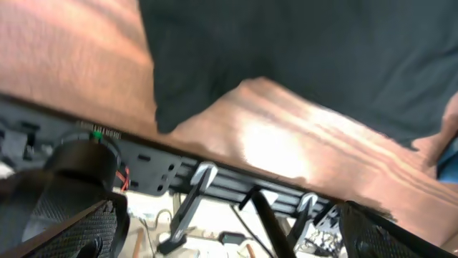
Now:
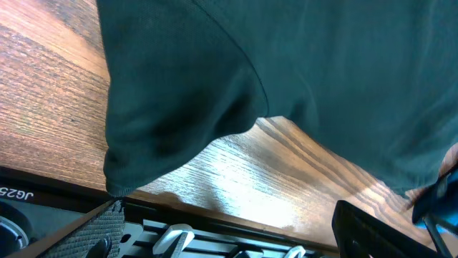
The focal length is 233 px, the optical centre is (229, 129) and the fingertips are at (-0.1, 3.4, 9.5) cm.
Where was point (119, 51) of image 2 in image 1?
[157, 48]
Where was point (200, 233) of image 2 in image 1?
[223, 172]
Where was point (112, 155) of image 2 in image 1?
[159, 109]
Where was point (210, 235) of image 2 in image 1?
[231, 174]
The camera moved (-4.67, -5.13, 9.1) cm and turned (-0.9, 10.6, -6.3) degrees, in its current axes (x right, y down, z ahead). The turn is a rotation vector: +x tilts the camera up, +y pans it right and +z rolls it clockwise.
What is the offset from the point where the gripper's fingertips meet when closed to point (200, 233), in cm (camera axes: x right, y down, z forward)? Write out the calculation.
Match in image 1: (223, 172)
Lens distortion: small
Without the rotation = (223, 172) rotated by (0.9, -10.6, 6.3) degrees = (175, 166)
Disparity in y = 166 − 233 = -67 px
Pixels from centre = 166 − 129 = 37 px
Depth = (focal length × move down − pixels from centre × move ahead) ÷ disparity = (233 × (-5.13) − 37 × 9.1) ÷ (-67) = (-1195.29 − 336.7) ÷ (-67) = -1531.99 ÷ (-67) = 22.9 cm
Right of the camera = (x − centre x) × depth ÷ focal length = (200 − 229) × 22.9 ÷ 233 = -2.9 cm
Down from the camera = (y − centre y) × depth ÷ focal length = (233 − 129) × 22.9 ÷ 233 = 10.2 cm
From the fingertips = (right, down, depth) − fingertips = (-2.9, 10.2, 22.9) − (-0.1, 3.4, 9.5) = (-2.8, 6.8, 13.4) cm
Would the fingertips close on that exact spot? no
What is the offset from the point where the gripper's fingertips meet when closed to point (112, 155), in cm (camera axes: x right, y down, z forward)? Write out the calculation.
Match in image 1: (159, 109)
Lens distortion: small
Without the rotation = (159, 109) rotated by (0.9, -10.6, 6.3) degrees = (112, 93)
Disparity in y = 93 − 155 = -62 px
Pixels from centre = 93 − 129 = -36 px
Depth = (focal length × move down − pixels from centre × move ahead) ÷ disparity = (233 × (-5.13) − (-36) × 9.1) ÷ (-62) = (-1195.29 − (-327.6)) ÷ (-62) = -867.69 ÷ (-62) = 14.0 cm
Right of the camera = (x − centre x) × depth ÷ focal length = (112 − 229) × 14.0 ÷ 233 = -7.0 cm
Down from the camera = (y − centre y) × depth ÷ focal length = (155 − 129) × 14.0 ÷ 233 = 1.6 cm
From the fingertips = (right, down, depth) − fingertips = (-7.0, 1.6, 14.0) − (-0.1, 3.4, 9.5) = (-6.9, -1.8, 4.5) cm
Would the fingertips close on that exact spot? no
